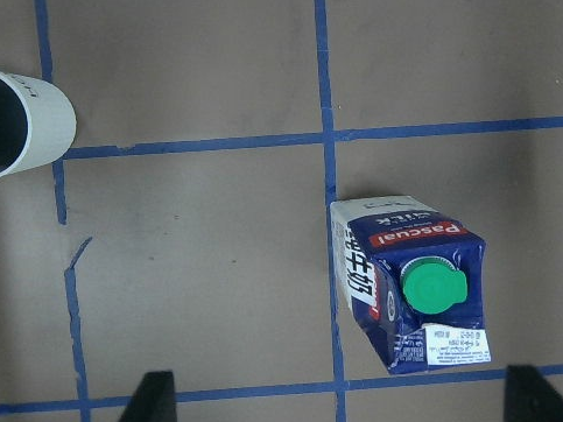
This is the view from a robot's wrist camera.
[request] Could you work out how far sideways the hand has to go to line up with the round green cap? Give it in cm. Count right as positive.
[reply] +6.7
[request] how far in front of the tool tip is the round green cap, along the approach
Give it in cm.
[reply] 14.9
